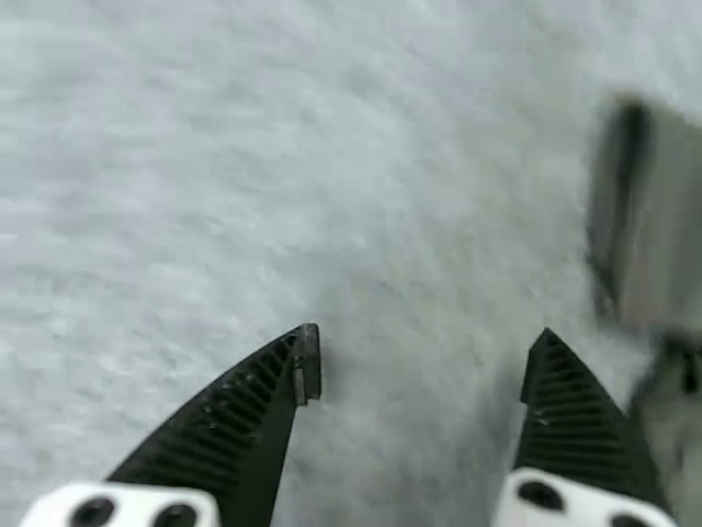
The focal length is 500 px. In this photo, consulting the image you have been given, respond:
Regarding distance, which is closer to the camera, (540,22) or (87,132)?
(87,132)

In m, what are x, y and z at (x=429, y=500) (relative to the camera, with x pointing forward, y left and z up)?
(0.147, -0.027, -0.071)

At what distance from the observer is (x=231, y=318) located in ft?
0.432

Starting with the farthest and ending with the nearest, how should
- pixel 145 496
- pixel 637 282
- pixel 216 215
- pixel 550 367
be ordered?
pixel 637 282, pixel 216 215, pixel 550 367, pixel 145 496

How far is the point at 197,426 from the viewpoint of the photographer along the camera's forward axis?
93 mm

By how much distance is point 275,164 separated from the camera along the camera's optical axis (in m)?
0.132

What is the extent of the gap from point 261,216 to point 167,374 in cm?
4.8

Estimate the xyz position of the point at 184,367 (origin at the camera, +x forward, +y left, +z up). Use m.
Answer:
(0.130, 0.040, -0.029)

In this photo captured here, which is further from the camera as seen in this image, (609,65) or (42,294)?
(609,65)

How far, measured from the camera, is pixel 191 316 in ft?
0.425

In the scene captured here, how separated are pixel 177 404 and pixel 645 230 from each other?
14.8 cm

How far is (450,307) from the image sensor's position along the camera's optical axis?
0.473 ft

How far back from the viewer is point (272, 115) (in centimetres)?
13.1

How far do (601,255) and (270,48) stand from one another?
115 millimetres

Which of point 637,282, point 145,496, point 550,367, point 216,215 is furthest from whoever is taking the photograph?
point 637,282

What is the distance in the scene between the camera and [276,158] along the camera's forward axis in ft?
0.432

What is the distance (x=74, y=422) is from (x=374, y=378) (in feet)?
0.257

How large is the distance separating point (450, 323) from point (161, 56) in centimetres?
10.5

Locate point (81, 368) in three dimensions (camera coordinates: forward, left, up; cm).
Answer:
(12.5, 6.4, -2.8)

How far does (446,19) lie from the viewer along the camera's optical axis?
0.139m

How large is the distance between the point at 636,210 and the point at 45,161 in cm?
16.7

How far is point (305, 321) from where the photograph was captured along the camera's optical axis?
0.445ft

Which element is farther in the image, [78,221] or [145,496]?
[78,221]
